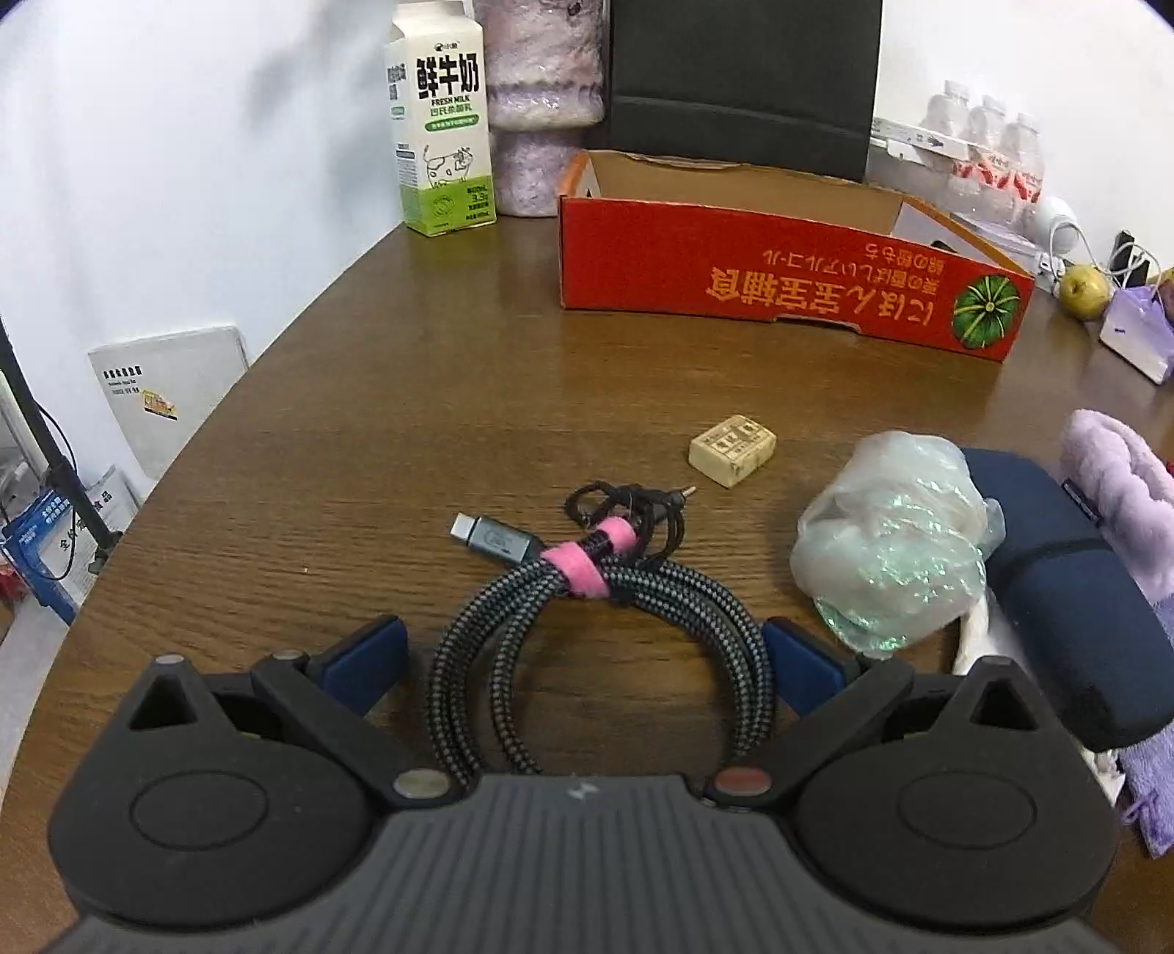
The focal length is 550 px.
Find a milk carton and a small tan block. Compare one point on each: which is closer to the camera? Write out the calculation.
Milk carton: pixel (441, 125), depth ≈ 38.9 cm
Small tan block: pixel (732, 450), depth ≈ 20.4 cm
Depths: 20.4 < 38.9
Answer: small tan block
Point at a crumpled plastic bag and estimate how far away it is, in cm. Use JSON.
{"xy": [892, 544], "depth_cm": 13.0}
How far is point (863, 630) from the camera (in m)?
0.143
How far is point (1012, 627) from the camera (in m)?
0.136
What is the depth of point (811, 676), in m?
0.110
